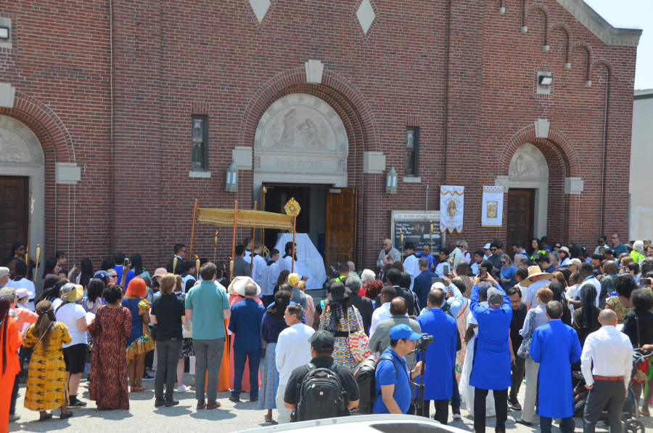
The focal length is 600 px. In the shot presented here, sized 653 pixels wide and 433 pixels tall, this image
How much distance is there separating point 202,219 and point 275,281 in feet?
6.72

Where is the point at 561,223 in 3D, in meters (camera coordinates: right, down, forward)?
(6.84, 0.20, 17.36)

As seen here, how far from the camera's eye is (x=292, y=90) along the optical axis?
1424 cm

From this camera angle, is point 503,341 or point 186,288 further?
point 186,288

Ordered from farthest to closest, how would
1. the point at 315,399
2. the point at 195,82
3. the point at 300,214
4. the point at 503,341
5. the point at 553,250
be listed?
1. the point at 300,214
2. the point at 553,250
3. the point at 195,82
4. the point at 503,341
5. the point at 315,399

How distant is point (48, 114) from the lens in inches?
469

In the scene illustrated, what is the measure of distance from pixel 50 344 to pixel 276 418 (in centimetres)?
294

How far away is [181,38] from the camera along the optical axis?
1288cm

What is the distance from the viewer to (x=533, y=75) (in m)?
16.7

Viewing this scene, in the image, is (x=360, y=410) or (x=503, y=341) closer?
(x=360, y=410)

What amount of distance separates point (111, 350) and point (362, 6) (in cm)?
1033

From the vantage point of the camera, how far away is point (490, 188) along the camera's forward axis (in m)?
16.2

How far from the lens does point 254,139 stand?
1396 cm

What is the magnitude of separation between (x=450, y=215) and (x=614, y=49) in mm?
7428

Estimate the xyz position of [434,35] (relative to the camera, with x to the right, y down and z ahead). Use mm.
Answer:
(2764, -4626, 15328)

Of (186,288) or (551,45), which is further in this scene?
(551,45)

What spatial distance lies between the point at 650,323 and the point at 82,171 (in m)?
10.5

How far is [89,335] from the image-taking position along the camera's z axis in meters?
8.91

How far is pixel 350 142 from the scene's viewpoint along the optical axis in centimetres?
1508

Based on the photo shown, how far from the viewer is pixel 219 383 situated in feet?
29.0

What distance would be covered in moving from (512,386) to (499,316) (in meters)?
1.84

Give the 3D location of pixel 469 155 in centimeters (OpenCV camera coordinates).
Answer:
(377, -160, 1581)

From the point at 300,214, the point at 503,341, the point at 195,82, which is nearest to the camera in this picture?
the point at 503,341
